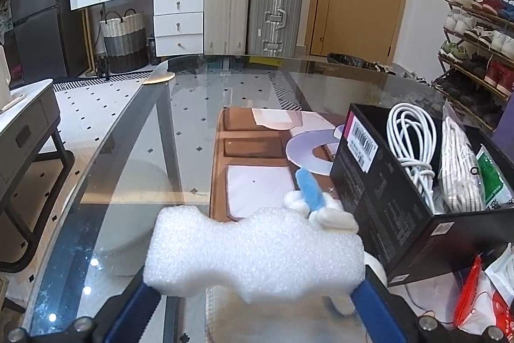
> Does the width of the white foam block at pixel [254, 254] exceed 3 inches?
No
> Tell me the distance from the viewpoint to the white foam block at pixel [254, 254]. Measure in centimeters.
10.1 centimeters
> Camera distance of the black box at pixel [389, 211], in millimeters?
144 millimeters
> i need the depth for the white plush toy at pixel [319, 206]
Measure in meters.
0.169 meters
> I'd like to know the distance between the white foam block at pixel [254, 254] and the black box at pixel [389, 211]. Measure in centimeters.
9.1 centimeters
